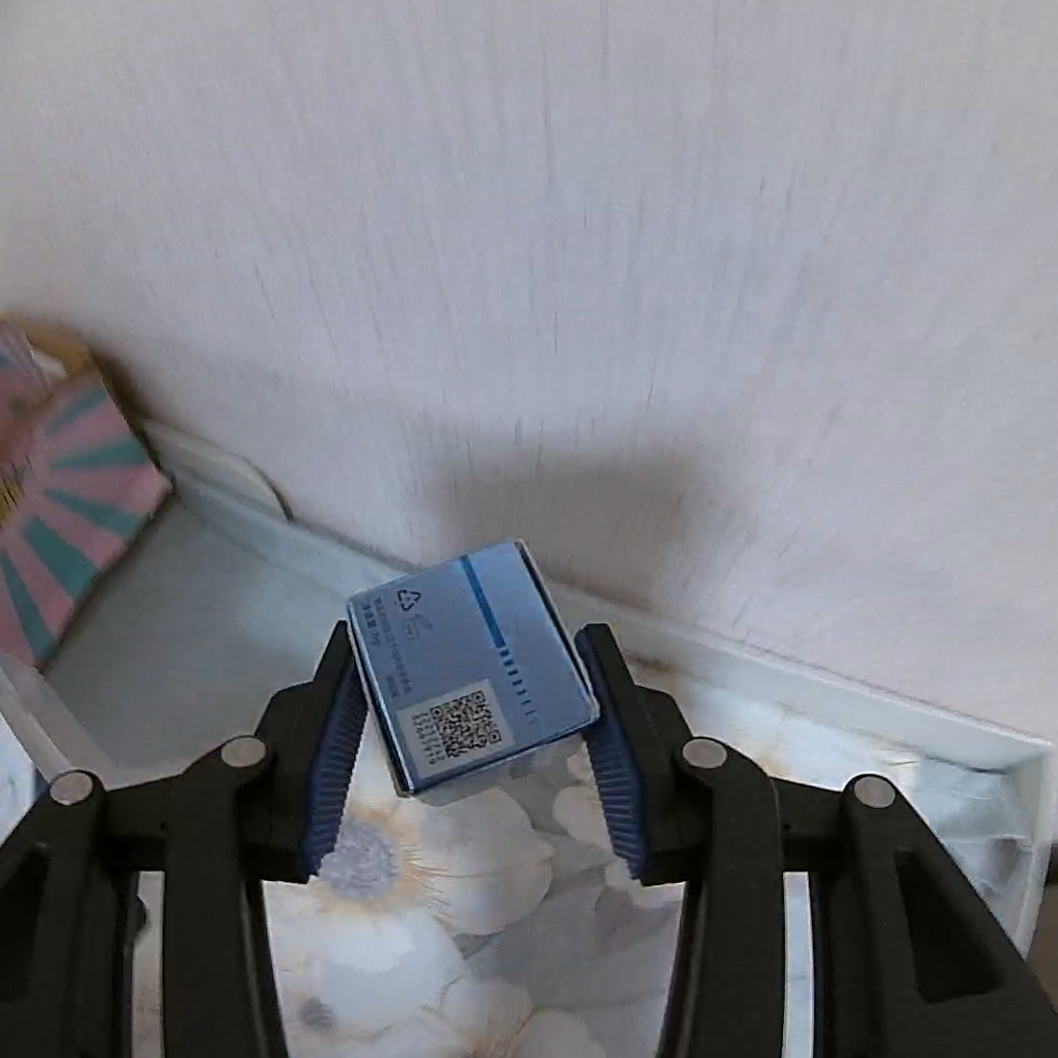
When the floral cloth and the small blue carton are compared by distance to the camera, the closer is the small blue carton.
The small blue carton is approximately 36 mm in width.
